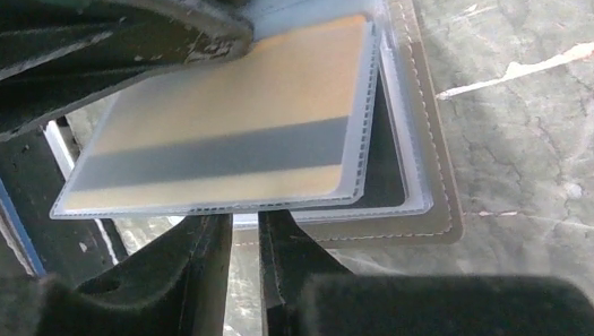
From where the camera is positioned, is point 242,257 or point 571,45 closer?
point 571,45

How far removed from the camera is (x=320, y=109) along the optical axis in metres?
0.111

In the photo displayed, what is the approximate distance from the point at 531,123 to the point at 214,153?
0.262ft

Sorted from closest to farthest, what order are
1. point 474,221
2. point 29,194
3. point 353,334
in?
point 353,334 < point 474,221 < point 29,194

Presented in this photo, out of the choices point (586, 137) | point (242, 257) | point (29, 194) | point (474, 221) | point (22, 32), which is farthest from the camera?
point (29, 194)

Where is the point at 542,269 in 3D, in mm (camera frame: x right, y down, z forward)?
(67, 28, 141)

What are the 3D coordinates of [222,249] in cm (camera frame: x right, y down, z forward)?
(-1.7, 1.8, 11.2)

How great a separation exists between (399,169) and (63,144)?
5.92 inches

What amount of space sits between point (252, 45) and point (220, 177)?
43 millimetres

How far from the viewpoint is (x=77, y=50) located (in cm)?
11.3

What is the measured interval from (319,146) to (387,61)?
0.127 feet

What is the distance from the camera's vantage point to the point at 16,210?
0.801 feet

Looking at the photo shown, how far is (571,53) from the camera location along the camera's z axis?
0.118 metres

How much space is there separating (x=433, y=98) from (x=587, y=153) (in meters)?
0.039

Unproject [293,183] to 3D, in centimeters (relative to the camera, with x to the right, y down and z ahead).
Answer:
(-0.1, 0.3, 10.2)

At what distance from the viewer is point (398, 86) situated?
132 millimetres

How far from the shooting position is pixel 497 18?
121 millimetres

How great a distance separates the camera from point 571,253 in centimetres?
13.6

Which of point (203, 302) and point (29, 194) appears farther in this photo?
point (29, 194)

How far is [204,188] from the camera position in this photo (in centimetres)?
11.3

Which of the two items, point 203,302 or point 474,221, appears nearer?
point 203,302

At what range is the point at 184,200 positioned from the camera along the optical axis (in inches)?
4.47

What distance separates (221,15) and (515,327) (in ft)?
0.335
